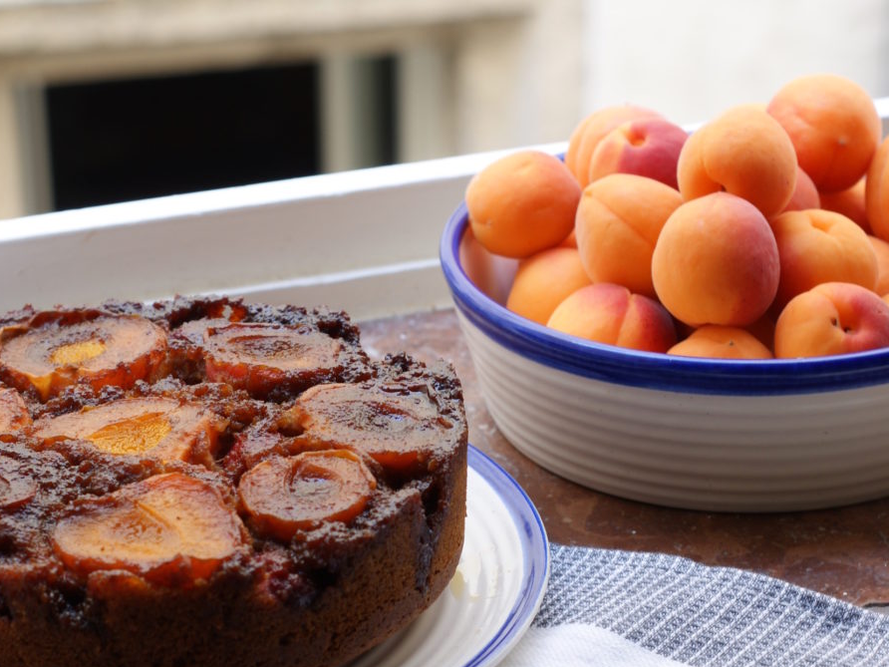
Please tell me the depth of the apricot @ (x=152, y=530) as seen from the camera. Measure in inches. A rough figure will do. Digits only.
23
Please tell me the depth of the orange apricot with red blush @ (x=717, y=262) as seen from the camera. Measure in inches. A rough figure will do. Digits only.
26
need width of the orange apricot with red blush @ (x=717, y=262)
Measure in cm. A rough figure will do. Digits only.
4
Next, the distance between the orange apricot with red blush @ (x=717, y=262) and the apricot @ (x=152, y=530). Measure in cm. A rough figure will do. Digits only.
21
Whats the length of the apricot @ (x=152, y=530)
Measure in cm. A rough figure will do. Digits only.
5
